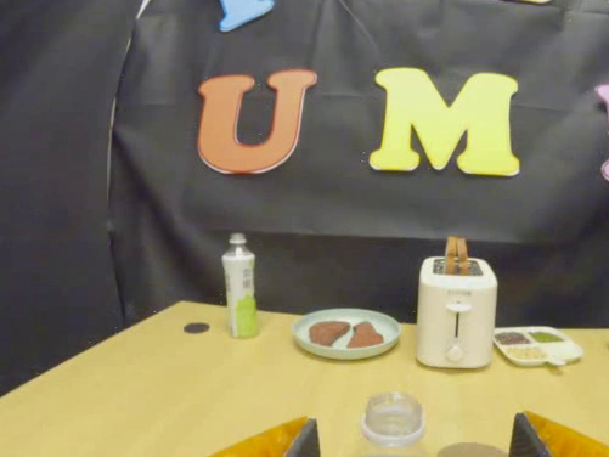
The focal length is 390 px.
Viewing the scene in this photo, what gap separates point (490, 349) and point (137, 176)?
94.3cm

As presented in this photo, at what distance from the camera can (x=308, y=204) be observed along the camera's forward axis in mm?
886

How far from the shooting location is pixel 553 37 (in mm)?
724

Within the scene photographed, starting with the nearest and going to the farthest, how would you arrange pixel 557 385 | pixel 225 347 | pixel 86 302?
pixel 557 385, pixel 225 347, pixel 86 302

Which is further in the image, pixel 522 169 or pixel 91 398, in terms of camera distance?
pixel 522 169

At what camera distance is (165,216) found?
965mm

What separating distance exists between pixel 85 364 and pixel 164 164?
60.5cm

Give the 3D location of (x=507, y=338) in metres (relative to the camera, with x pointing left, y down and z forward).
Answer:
(-0.351, 0.223, 0.598)

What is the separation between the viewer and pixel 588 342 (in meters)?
0.57

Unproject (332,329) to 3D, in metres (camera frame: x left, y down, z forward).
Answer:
(-0.046, 0.208, 0.683)

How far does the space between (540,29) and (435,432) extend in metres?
1.03

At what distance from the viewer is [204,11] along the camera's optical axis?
0.98m

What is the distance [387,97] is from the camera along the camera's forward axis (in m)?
0.85

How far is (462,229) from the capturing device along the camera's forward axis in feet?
2.59

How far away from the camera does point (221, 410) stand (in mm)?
438

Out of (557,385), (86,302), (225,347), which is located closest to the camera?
(557,385)

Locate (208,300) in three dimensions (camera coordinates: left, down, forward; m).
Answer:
(0.251, 0.201, 0.963)

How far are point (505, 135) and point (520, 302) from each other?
434 mm

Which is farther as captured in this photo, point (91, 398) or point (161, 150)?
point (161, 150)

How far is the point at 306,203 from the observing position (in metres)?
0.89

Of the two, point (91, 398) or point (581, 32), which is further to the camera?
point (581, 32)

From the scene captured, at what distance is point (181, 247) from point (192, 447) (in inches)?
26.54

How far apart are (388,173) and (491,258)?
0.31 metres
